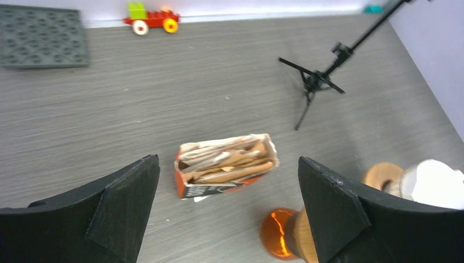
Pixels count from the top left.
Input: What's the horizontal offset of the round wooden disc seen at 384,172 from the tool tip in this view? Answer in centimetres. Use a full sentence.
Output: With respect to the gripper tips, the lateral displacement of the round wooden disc seen at 384,172 is 28.2 cm right.
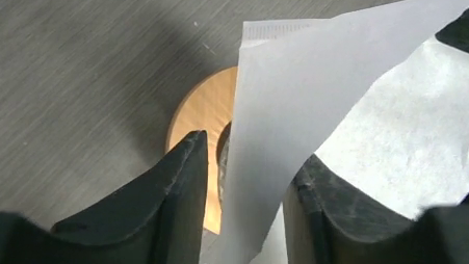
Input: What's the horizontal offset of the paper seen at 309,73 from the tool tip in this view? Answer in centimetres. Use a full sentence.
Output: With respect to the gripper tips, the lateral displacement of the paper seen at 309,73 is 2.1 cm right.
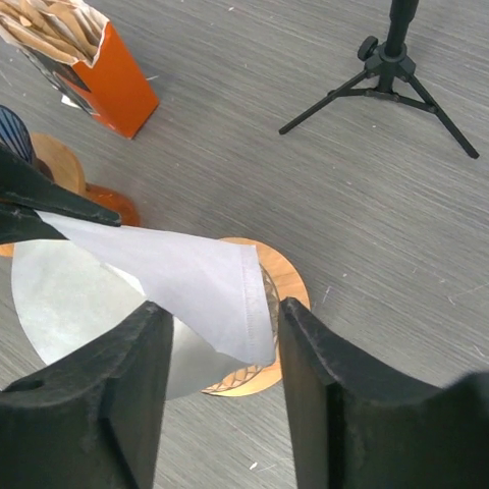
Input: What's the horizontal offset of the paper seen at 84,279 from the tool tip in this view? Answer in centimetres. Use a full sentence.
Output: With respect to the gripper tips, the lateral displacement of the paper seen at 84,279 is 5.9 cm left.
